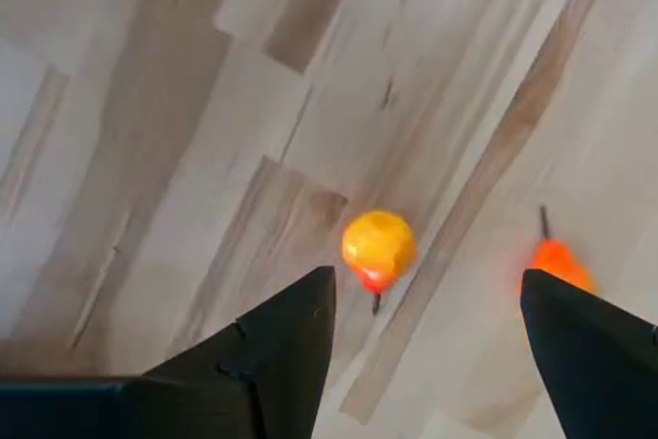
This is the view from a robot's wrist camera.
### Would the NumPy slice img[:, :img.shape[1] // 2] include the thin dark stem seen at (545, 222)?
no

### When the thin dark stem seen at (545, 222) is spotted before the small round orange-yellow fruit seen at (379, 245) during a straight side-to-side glance across the photo, toward which side, left or right, is the glance moving?
left

